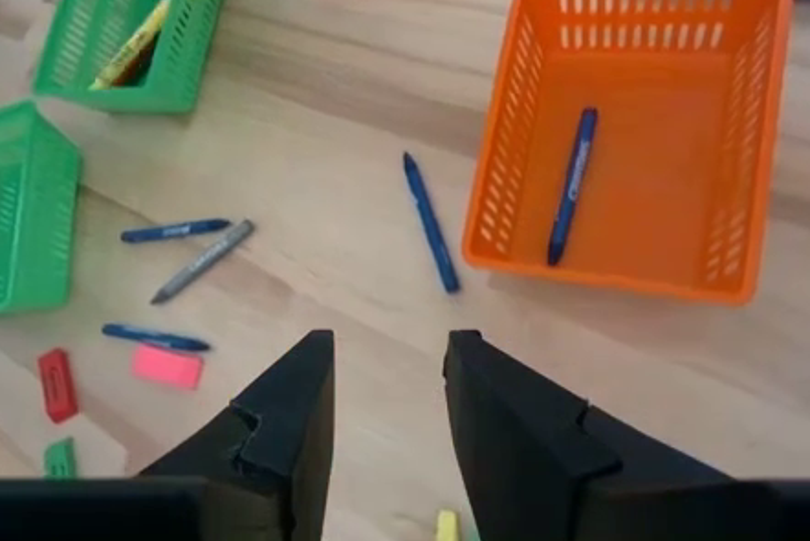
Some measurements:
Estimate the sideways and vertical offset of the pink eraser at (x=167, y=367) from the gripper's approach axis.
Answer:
You'd move 122 mm left and 147 mm down.
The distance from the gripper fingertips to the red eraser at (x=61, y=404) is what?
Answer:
369 mm, roughly.
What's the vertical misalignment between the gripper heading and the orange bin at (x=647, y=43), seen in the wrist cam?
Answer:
50 mm up in the wrist view.
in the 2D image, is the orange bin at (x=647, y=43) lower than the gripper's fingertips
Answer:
No.
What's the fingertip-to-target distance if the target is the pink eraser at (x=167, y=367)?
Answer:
That's about 303 mm.
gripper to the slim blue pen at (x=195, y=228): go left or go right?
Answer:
The slim blue pen at (x=195, y=228)? left.
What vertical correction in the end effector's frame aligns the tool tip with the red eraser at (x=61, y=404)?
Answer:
You'd move 184 mm down.
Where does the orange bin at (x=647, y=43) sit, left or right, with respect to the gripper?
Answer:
Pretty sure it's right.
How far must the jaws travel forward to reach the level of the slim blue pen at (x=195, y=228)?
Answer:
283 mm from the fingertips.
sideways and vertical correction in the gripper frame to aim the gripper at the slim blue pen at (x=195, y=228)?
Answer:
It's 108 mm left and 69 mm down.
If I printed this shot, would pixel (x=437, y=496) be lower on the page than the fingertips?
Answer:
Yes.
